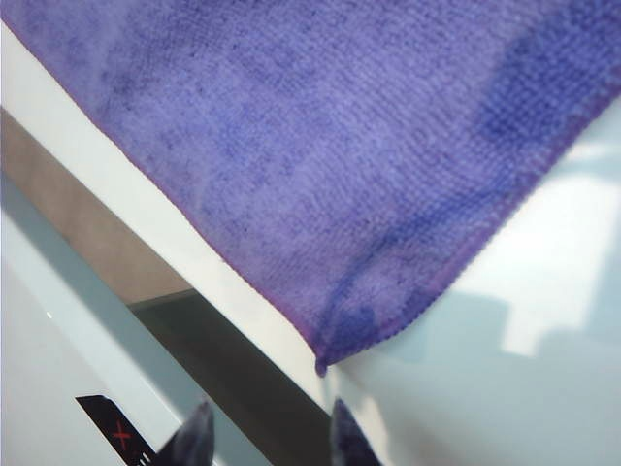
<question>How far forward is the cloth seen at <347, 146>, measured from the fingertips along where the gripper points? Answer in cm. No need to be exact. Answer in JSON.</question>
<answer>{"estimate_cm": 6}</answer>
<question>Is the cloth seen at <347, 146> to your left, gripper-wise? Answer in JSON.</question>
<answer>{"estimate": false}</answer>
